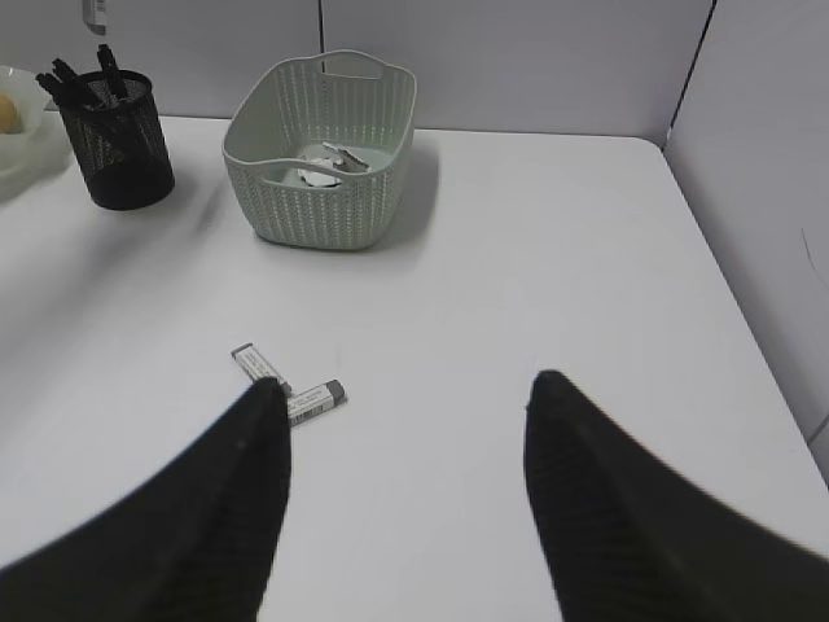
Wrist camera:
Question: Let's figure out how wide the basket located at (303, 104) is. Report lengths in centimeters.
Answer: 15.6 cm

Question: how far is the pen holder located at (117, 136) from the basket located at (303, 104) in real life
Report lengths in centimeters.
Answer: 18.8 cm

